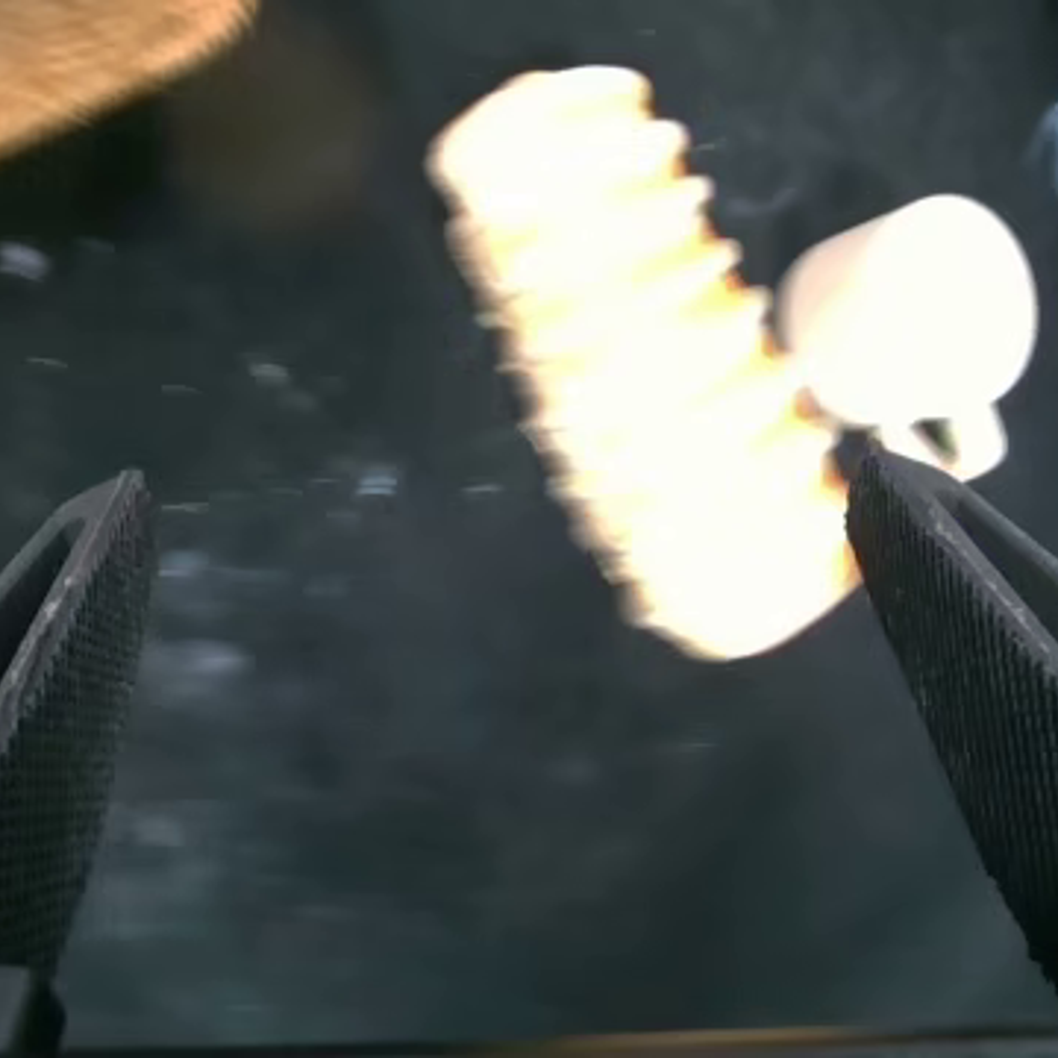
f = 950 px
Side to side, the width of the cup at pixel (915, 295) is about seven centimetres.
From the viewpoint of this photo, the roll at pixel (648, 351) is twenty-two centimetres away.
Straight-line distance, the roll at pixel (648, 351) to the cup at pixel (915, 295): eight centimetres.
